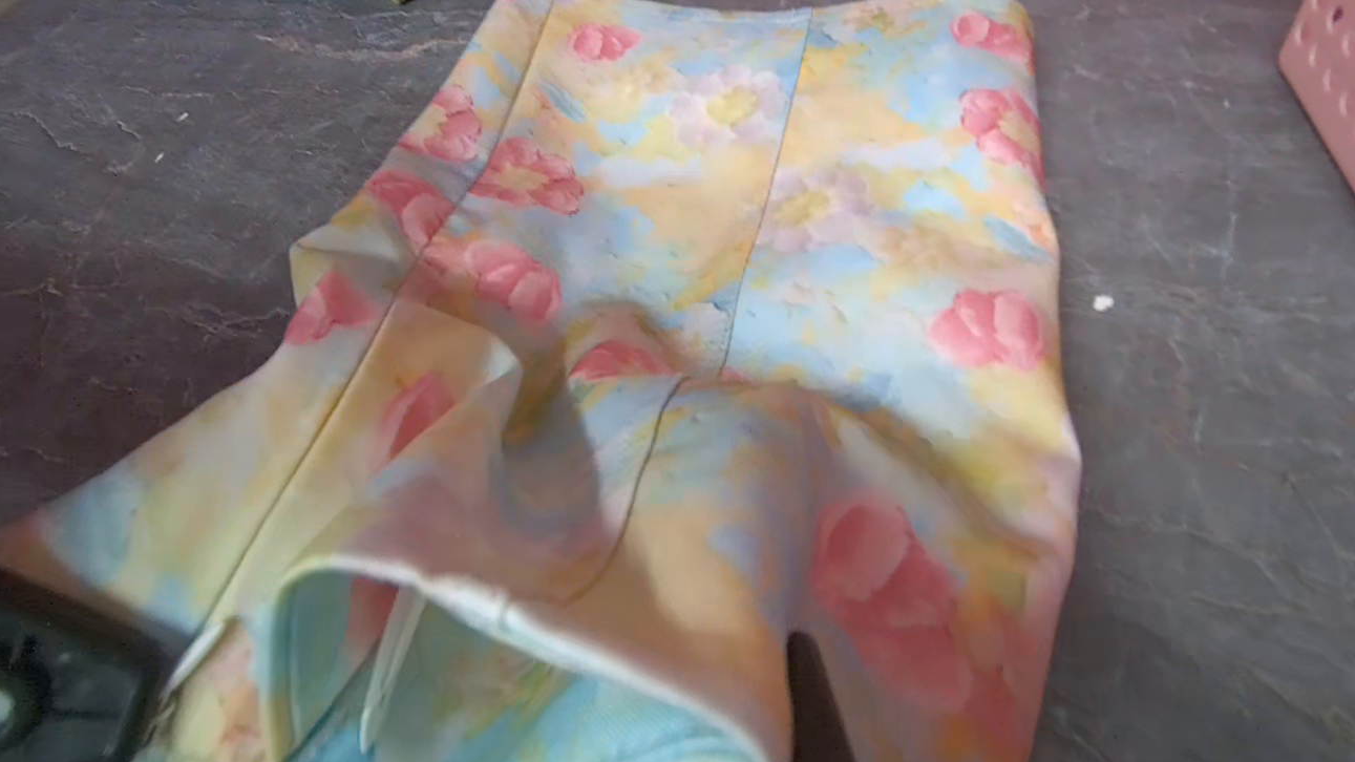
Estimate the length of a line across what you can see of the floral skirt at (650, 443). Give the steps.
True span ≈ 19.7 cm
Opposite edges: (147, 443), (1074, 443)
Span in the image = 1074 - 147 = 927 px
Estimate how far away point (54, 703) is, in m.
0.097
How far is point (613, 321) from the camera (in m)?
0.226
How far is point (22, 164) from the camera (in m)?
0.337
